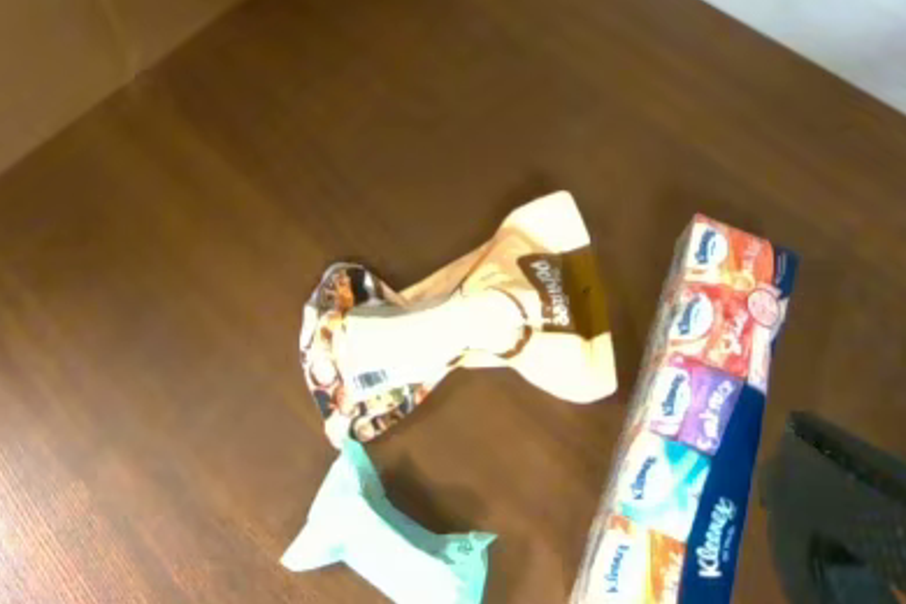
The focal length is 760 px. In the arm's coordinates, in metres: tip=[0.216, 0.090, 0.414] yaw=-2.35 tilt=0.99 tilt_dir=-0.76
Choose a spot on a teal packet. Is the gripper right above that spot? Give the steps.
Teal packet: at (423, 565)
Spot straight below the gripper: (406, 602)
Offset right in the picture ~ 0.010 m
Offset up in the picture ~ 0.017 m
Picture right, in the arm's axes = (cos(yaw), sin(yaw)) = (cos(-2.35), sin(-2.35)) = (-0.703, -0.711)
Picture up, in the arm's axes = (-sin(yaw), cos(yaw)) = (0.711, -0.703)
Move = offset right * picture right + offset up * picture up = 0.010 * (-0.703, -0.711) + 0.017 * (0.711, -0.703) = (0.005, -0.019) m
Goal = tip + move = (0.216, 0.090) + (0.005, -0.019) = (0.221, 0.071) m
Length of the move = sqrt(0.005**2 + (-0.019)**2) = 0.01965 m
Lined up (within 0.02 m)? 0.01965 < 0.02, so yes
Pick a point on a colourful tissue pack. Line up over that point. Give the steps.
Colourful tissue pack: at (670, 516)
Spot straight below the gripper: (406, 602)
Offset right in the picture ~ 0.152 m
Offset up in the picture ~ 0.042 m
Picture right, in the arm's axes = (cos(yaw), sin(yaw)) = (cos(-2.35), sin(-2.35)) = (-0.703, -0.711)
Picture up, in the arm's axes = (-sin(yaw), cos(yaw)) = (0.711, -0.703)
Move = offset right * picture right + offset up * picture up = 0.152 * (-0.703, -0.711) + 0.042 * (0.711, -0.703) = (-0.077, -0.138) m
Goal = tip + move = (0.216, 0.090) + (-0.077, -0.138) = (0.139, -0.048) m
Length of the move = sqrt((-0.077)**2 + (-0.138)**2) = 0.158 m
Already lined up (within 0.02 m)? 0.158 >= 0.02, so no
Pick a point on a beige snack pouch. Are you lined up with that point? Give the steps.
Beige snack pouch: at (505, 310)
Spot straight below the gripper: (406, 602)
Offset right in the picture ~ 0.067 m
Offset up in the picture ~ 0.176 m
Picture right, in the arm's axes = (cos(yaw), sin(yaw)) = (cos(-2.35), sin(-2.35)) = (-0.703, -0.711)
Picture up, in the arm's axes = (-sin(yaw), cos(yaw)) = (0.711, -0.703)
Move = offset right * picture right + offset up * picture up = 0.067 * (-0.703, -0.711) + 0.176 * (0.711, -0.703) = (0.078, -0.171) m
Goal = tip + move = (0.216, 0.090) + (0.078, -0.171) = (0.294, -0.081) m
Length of the move = sqrt(0.078**2 + (-0.171)**2) = 0.188 m
Lined up (within 0.02 m)? 0.188 >= 0.02, so no
